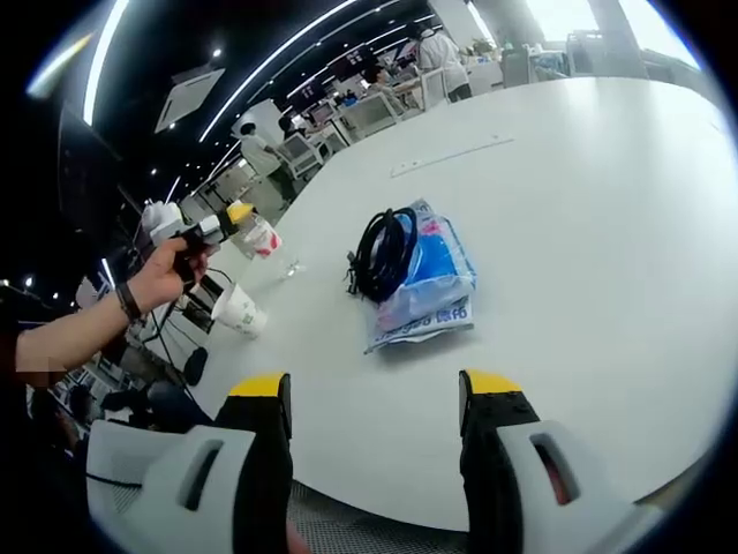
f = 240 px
Relative to the camera, the spot at pixel (484,141) sits at a depth of 42cm.
Relative to the camera, the spot at pixel (546,279) sits at a depth of 18cm.
Relative to the camera, the spot at pixel (332,84) sits at a depth of 274cm.
Relative to the camera, the spot at pixel (555,323) sits at a depth of 15cm.
Relative to the camera, the spot at pixel (250,90) sits at a depth of 346cm.
Relative to the camera, the spot at pixel (445,89) sits at a depth of 157cm.
In camera coordinates, the spot at pixel (404,126) has a depth of 86cm.
